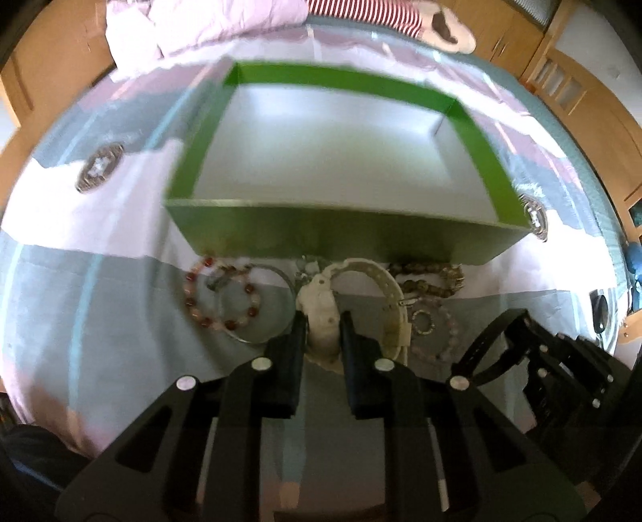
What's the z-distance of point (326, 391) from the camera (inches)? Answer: Approximately 6.0 inches
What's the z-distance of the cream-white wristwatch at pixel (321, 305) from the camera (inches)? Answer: Approximately 4.4 inches
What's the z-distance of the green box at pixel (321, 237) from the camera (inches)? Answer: Approximately 6.2 inches
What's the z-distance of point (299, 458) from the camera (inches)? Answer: Approximately 5.0 inches
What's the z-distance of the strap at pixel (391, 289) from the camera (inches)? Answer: Approximately 5.3 inches
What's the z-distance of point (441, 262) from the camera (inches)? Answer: Approximately 8.0 inches
